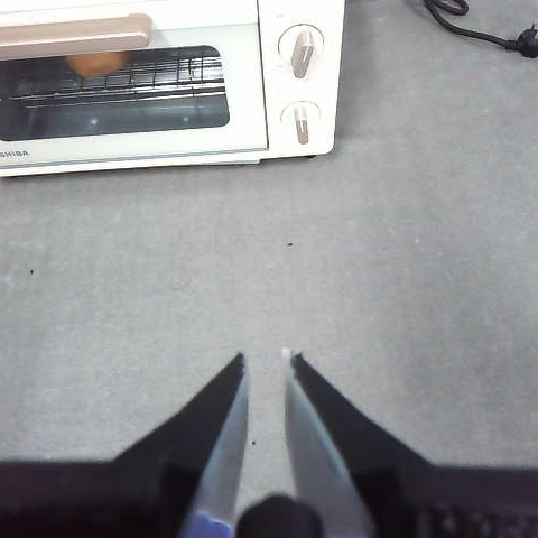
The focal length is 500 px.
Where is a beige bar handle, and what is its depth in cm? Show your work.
Pixel: (57, 37)
Edges: (56, 23), (58, 55)
Size in pixels = sqrt((58 - 56)**2 + (55 - 23)**2) = 32 px
Physical size ~ 2.3 cm
Depth = focal length * physical size / size in pixels = 500 * 2.3 / 32 = 35.9 cm
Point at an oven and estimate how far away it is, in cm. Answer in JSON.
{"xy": [119, 79], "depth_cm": 42.8}
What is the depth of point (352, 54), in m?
0.634
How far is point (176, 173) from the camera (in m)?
0.545
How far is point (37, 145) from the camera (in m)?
0.485
